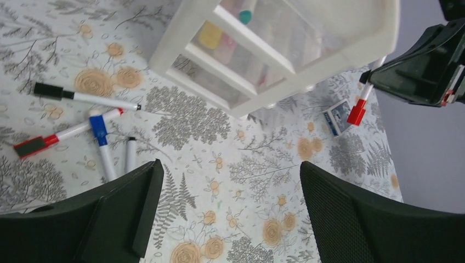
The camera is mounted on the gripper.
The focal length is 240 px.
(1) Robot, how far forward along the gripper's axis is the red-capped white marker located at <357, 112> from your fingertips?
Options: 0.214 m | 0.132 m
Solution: 0.132 m
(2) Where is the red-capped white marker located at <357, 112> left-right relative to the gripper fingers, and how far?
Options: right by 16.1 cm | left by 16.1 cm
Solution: right by 16.1 cm
